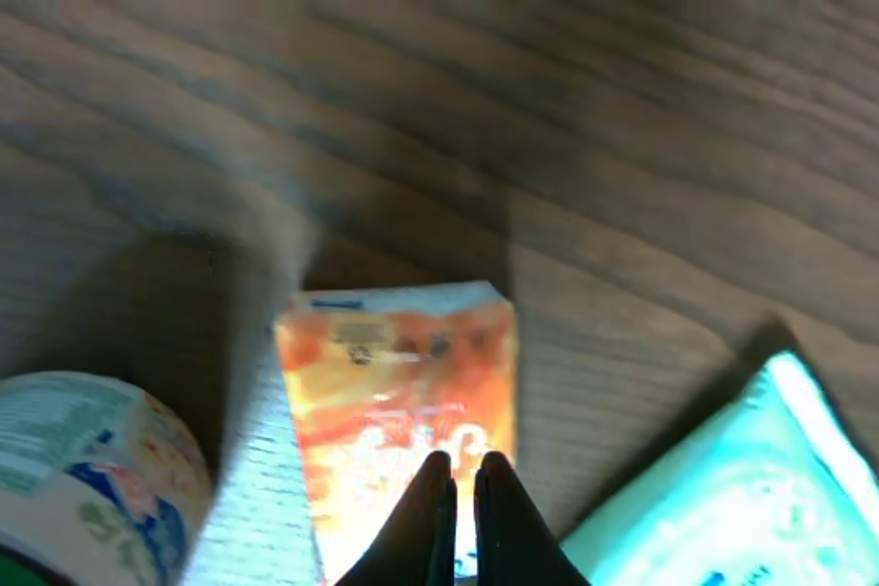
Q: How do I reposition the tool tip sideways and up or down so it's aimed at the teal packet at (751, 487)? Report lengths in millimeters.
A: right: 84, down: 44
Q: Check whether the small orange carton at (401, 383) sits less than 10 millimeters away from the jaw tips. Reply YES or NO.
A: NO
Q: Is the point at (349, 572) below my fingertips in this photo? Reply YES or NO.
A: YES
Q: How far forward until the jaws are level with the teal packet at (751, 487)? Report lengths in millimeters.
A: 40
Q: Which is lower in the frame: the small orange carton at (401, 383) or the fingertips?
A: the fingertips
